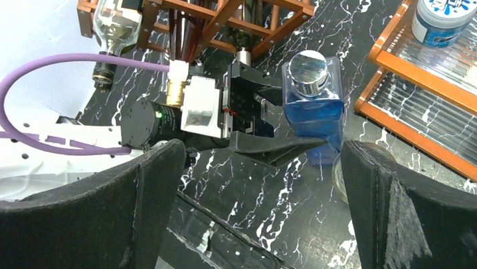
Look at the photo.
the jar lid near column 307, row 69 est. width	1.4 inches
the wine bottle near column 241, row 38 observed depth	22.6 inches
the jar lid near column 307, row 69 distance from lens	10.8 inches
